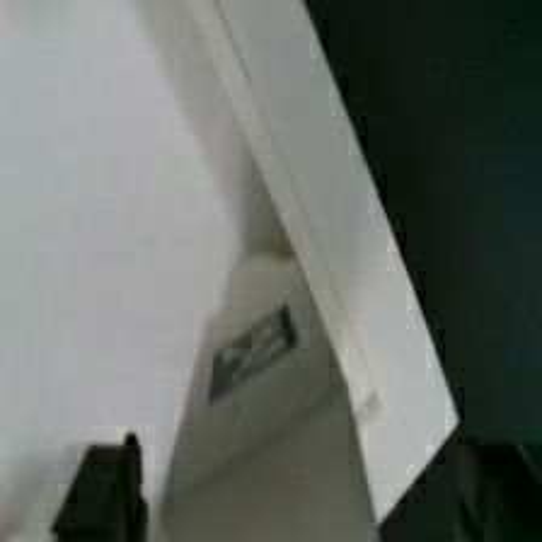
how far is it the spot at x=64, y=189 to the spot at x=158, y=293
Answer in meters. About 0.038 meters.
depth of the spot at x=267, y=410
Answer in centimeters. 7.5 centimeters.
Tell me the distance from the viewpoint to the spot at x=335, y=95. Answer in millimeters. The camera is 113 millimeters from the spot at x=335, y=95.
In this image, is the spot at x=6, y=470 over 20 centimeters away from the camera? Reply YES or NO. NO
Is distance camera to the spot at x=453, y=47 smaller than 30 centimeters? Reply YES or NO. YES
